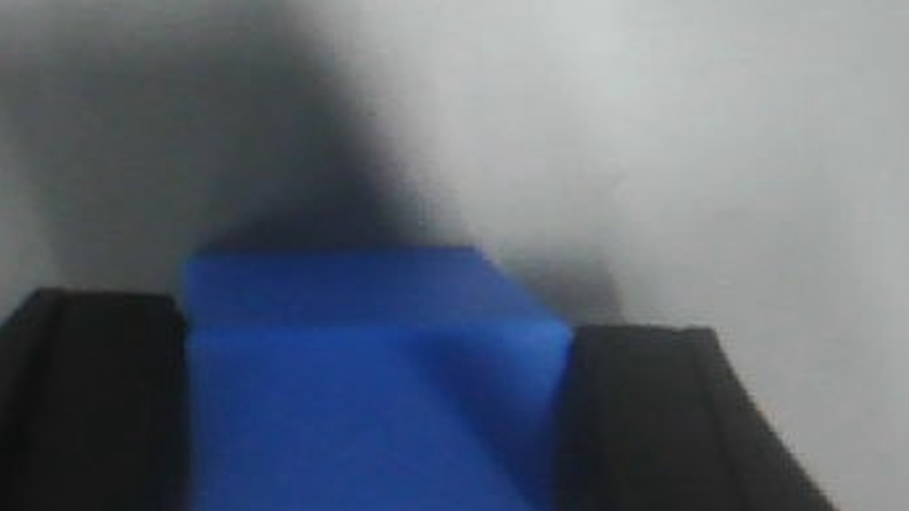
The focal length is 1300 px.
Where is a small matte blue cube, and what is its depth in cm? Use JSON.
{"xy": [372, 391], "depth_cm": 11.4}
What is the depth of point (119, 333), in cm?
11.4
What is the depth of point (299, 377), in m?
0.113
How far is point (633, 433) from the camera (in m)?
0.103
